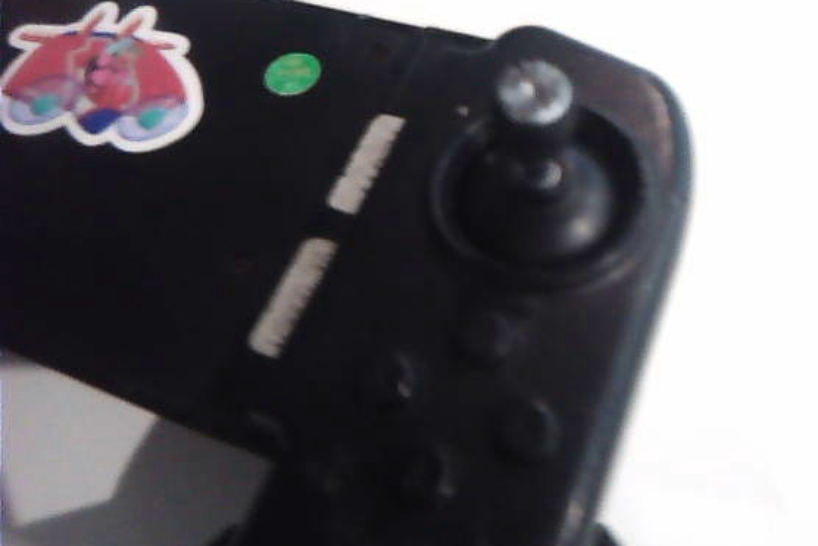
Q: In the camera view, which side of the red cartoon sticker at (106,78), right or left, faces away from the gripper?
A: left
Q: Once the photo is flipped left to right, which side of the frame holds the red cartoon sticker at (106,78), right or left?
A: right
